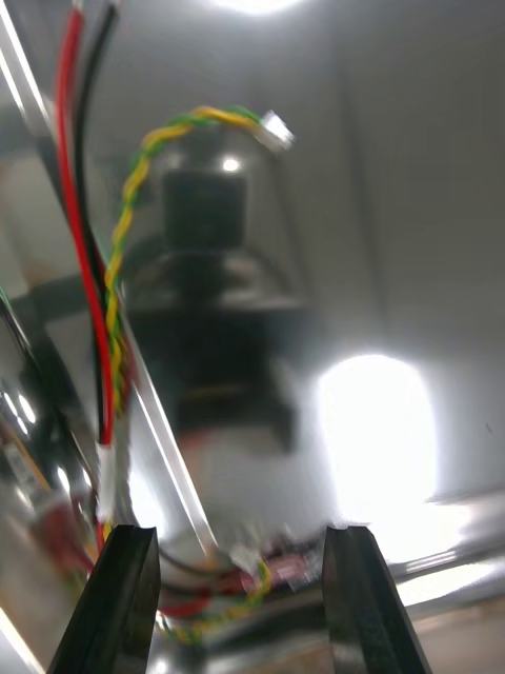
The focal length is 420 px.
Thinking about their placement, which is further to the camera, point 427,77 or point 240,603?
point 240,603

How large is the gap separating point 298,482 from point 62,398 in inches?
2.91

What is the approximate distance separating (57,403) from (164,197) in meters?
0.06

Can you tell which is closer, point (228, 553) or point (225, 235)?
point (225, 235)

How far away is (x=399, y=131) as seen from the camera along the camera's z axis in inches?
3.81

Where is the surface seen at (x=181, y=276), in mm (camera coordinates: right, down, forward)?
(-16, -15, 105)

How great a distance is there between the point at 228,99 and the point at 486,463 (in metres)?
0.13

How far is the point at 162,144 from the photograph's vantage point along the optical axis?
0.311ft

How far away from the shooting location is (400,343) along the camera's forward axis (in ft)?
0.38

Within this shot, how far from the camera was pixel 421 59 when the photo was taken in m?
0.09

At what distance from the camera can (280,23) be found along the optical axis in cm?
8.8

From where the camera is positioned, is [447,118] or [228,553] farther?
[228,553]

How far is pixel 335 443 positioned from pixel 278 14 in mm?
109

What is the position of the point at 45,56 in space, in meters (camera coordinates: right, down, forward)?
(-0.042, -0.060, 0.087)

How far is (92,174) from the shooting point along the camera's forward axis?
0.314 feet

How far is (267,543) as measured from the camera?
5.34 inches

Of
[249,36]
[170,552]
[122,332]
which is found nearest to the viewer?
[249,36]

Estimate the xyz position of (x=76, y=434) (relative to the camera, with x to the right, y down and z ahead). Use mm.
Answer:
(-48, 28, 118)

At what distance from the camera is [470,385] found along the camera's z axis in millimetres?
121

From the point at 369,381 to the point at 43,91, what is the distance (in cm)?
10.8

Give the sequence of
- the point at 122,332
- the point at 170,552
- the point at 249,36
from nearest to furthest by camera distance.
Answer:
the point at 249,36
the point at 122,332
the point at 170,552

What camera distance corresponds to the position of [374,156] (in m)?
0.10

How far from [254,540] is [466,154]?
0.13 m
